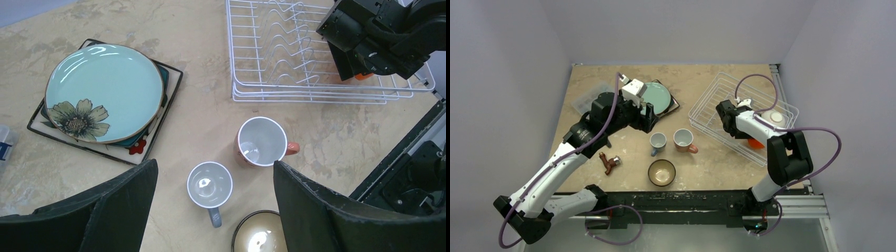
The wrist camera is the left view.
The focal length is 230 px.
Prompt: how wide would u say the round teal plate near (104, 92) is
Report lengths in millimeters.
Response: 196 mm.

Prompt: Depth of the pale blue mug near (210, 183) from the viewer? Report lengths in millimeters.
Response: 391 mm.

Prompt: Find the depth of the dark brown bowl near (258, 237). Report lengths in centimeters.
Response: 40 cm.

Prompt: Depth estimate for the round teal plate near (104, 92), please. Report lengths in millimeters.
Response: 417 mm.

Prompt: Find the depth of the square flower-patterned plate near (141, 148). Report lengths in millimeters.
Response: 410 mm.

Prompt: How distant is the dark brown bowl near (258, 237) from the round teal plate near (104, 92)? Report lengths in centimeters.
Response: 39 cm.

